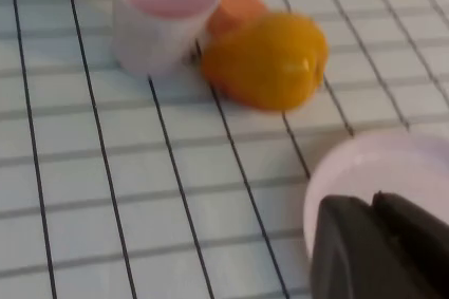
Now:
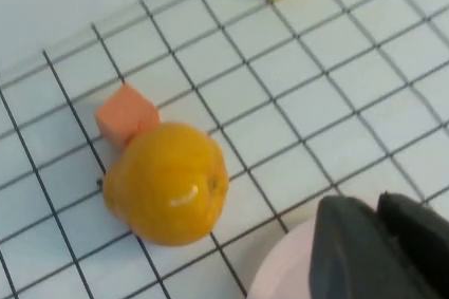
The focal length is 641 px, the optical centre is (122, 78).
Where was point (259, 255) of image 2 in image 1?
[322, 146]
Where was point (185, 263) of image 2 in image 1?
[253, 132]
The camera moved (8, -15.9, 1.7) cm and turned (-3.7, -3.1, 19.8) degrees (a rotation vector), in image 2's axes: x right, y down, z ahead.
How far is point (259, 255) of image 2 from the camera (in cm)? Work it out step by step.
Match in image 1: (322, 146)
Lens distortion: small
Without the rotation = (322, 146) rotated by (3.7, 3.1, -19.8) degrees = (364, 27)
Shift in y = 27 − 255 = -228 px
Pixels from centre = 27 − 78 = -51 px
Depth = (focal length × move down − pixels from centre × move ahead) / shift = (641 × (-15.9) − (-51) × 1.7) / (-228) = (-10191.9 − (-86.7)) / (-228) = -10105.2 / (-228) = 44.3 cm
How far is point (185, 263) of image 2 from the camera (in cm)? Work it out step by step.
Match in image 1: (253, 132)
Lens distortion: small
Without the rotation = (253, 132) rotated by (3.7, 3.1, -19.8) degrees = (292, 38)
Shift in y = 38 − 263 = -225 px
Pixels from centre = 38 − 78 = -40 px
Depth = (focal length × move down − pixels from centre × move ahead) / shift = (641 × (-15.9) − (-40) × 1.7) / (-225) = (-10191.9 − (-68)) / (-225) = -10123.9 / (-225) = 45.0 cm
